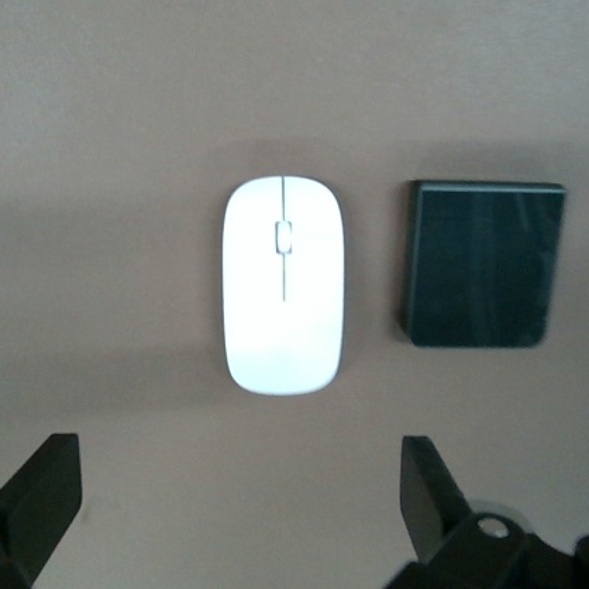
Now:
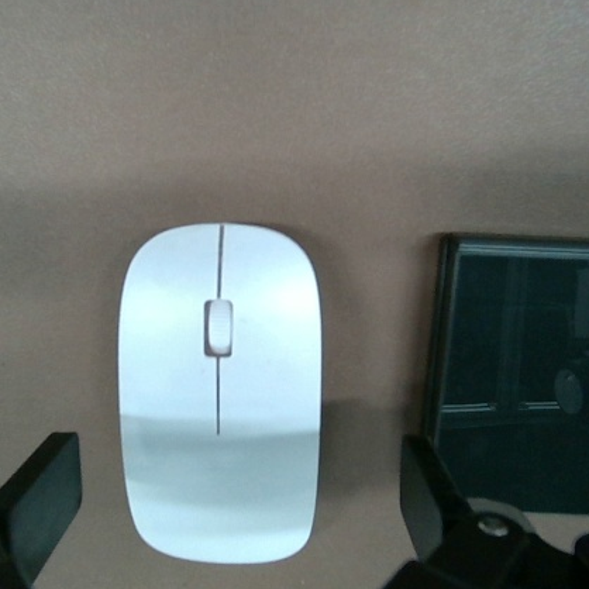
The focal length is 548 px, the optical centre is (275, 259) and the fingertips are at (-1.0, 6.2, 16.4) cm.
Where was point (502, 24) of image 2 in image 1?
[443, 55]
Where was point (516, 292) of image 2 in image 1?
[456, 213]
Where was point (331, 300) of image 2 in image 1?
[348, 223]
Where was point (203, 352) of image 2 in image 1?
[275, 252]
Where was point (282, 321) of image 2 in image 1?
[321, 233]
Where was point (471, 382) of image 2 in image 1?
[430, 267]
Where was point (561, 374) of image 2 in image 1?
[483, 261]
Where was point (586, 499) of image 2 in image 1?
[499, 337]
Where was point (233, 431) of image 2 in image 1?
[293, 299]
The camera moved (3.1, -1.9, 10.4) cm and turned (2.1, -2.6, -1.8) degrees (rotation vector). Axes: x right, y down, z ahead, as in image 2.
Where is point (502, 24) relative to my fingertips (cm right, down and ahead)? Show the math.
Same point in image 1: (443, 55)
Lens distortion: small
With the camera's turn undone = (443, 55) rotated by (-2.1, 2.6, 1.8) degrees = (474, 80)
Parallax in y = 80 - 24 = 56 px
Pixels from centre = 80 - 259 = -179 px
Depth = (focal length * move down - pixels from centre * move ahead) / parallax = (548 * (-1.9) - (-179) * 10.4) / 56 = (-1041.2 - (-1861.6)) / 56 = 820.4 / 56 = 14.7 cm
Right of the camera = (x - centre x) * depth / focal length = (502 - 275) * 14.7 / 548 = 6.1 cm
Down from the camera = (y - centre y) * depth / focal length = (24 - 259) * 14.7 / 548 = -6.3 cm
From the fingertips = (right, down, depth) - fingertips = (6.1, -6.3, 14.7) - (-1.0, 6.2, 16.4) = (7.1, -12.5, -1.7) cm
Would the fingertips close on that exact spot? no
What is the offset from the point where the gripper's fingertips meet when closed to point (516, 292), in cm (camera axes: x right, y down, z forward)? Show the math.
Same point in image 1: (456, 213)
Lens distortion: small
With the camera's turn undone = (456, 213) rotated by (-2.1, 2.6, 1.8) degrees = (485, 239)
Parallax in y = 239 - 292 = -53 px
Pixels from centre = 239 - 259 = -20 px
Depth = (focal length * move down - pixels from centre * move ahead) / parallax = (548 * (-1.9) - (-20) * 10.4) / (-53) = (-1041.2 - (-208)) / (-53) = -833.2 / (-53) = 15.7 cm
Right of the camera = (x - centre x) * depth / focal length = (516 - 275) * 15.7 / 548 = 6.9 cm
Down from the camera = (y - centre y) * depth / focal length = (292 - 259) * 15.7 / 548 = 0.9 cm
From the fingertips = (right, down, depth) - fingertips = (6.9, 0.9, 15.7) - (-1.0, 6.2, 16.4) = (7.9, -5.3, -0.7) cm
Would the fingertips close on that exact spot? no
